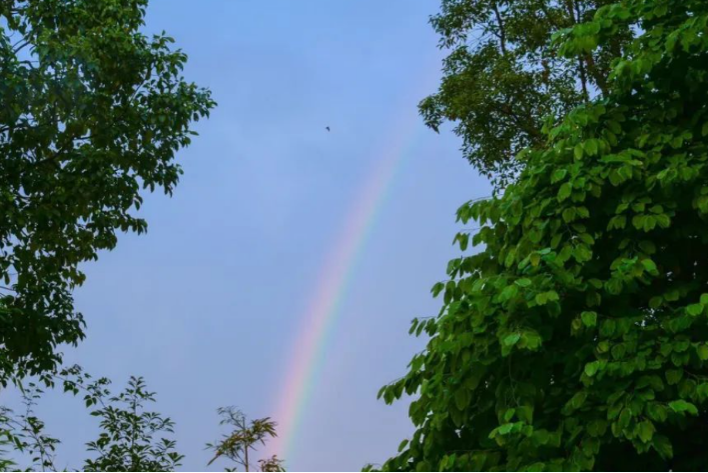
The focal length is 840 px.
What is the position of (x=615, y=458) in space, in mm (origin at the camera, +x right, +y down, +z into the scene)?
(2172, 1840, 7004)

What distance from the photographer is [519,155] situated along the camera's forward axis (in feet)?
26.2

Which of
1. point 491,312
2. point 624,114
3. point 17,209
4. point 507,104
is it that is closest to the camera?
point 491,312

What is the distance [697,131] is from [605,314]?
1.94 metres

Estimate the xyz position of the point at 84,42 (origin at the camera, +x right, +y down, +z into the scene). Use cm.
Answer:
(-440, -316, 1377)

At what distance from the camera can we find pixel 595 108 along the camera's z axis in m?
7.60

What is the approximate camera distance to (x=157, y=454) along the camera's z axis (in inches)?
529

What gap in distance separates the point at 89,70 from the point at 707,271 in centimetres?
1050

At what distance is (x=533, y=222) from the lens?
7.23m

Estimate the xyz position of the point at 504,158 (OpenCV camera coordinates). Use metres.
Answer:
(3.64, -1.88, 20.39)

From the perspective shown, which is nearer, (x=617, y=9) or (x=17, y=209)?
(x=617, y=9)

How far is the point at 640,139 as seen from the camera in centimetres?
738

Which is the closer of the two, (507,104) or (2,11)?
(2,11)

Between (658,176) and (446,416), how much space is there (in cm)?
260

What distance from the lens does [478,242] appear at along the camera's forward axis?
7.77 meters

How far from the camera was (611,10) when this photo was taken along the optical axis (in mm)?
7688

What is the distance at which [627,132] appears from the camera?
306 inches

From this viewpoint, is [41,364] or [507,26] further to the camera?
[507,26]

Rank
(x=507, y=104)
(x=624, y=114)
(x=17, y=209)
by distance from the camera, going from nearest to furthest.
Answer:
(x=624, y=114), (x=17, y=209), (x=507, y=104)

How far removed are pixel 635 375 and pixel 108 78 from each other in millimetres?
11084

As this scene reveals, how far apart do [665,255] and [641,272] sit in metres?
0.99

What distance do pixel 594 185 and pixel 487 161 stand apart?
13.7m

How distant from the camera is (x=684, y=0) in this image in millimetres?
7664
